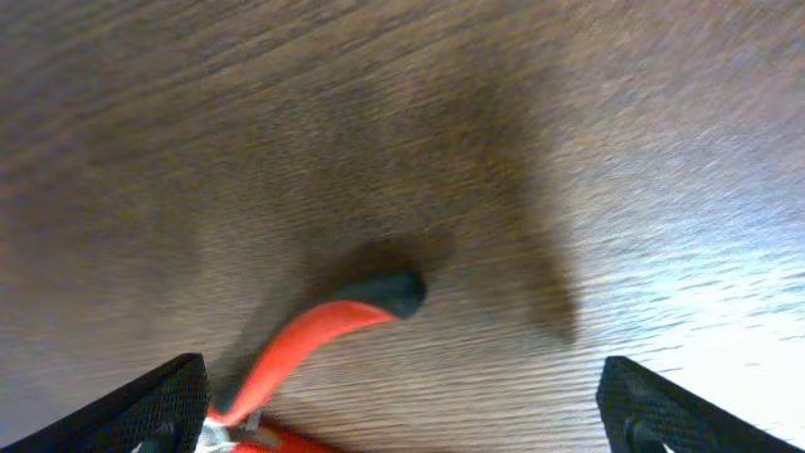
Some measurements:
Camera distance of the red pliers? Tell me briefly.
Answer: 11.1 cm.
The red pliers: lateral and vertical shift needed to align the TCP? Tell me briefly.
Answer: Just 0.5 cm left and 0.6 cm up.
